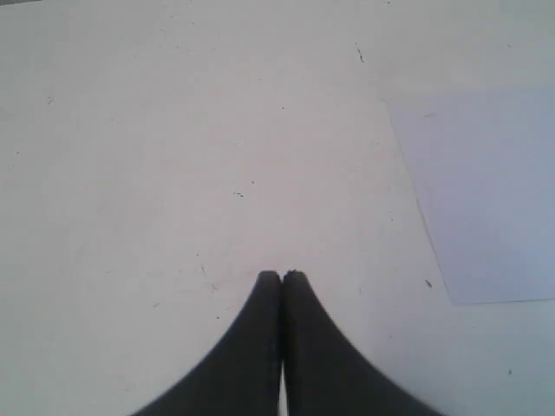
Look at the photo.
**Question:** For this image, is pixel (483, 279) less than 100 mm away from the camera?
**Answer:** Nope.

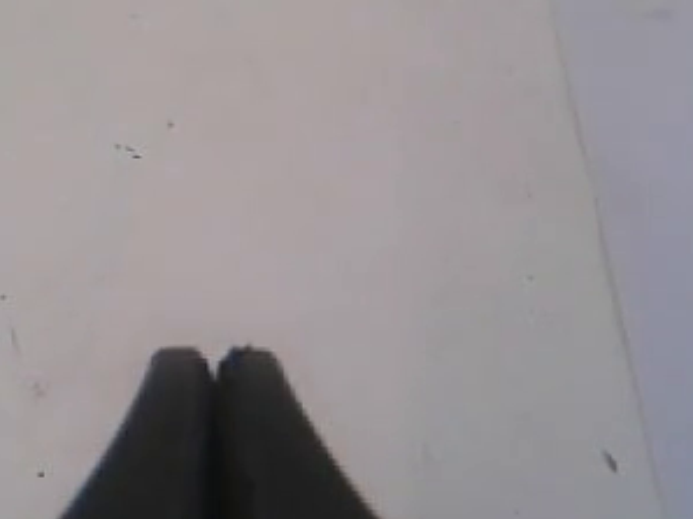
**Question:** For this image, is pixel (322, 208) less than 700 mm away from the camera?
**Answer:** Yep.

